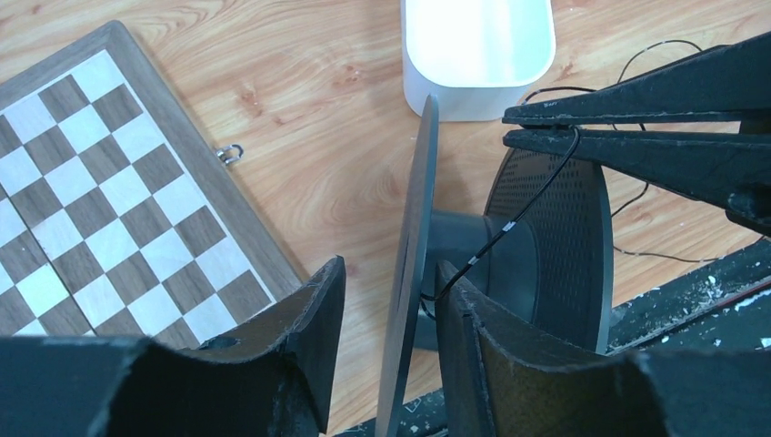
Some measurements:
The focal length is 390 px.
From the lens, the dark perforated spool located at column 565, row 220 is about fifteen centimetres away.
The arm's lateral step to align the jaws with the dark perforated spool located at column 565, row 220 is seven centimetres to the right.
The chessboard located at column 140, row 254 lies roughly twenty-four centimetres from the fingertips.
